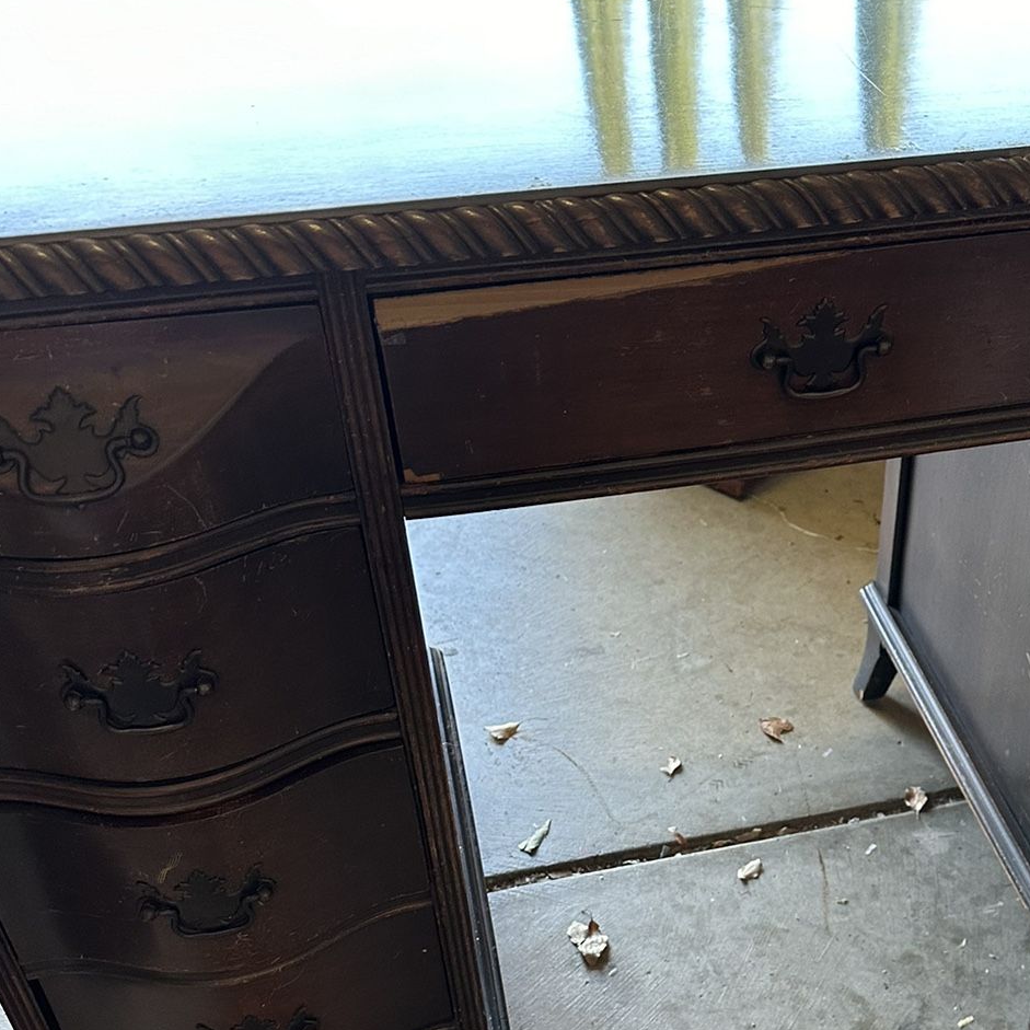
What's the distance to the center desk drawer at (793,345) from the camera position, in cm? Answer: It's roughly 117.9 cm from the lens.
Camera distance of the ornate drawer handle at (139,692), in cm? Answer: The camera is 118.6 cm from the ornate drawer handle at (139,692).
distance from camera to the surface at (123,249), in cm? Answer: 103.1 cm, roughly.
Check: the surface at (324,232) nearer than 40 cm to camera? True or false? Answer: false
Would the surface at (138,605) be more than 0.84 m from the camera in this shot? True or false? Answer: true
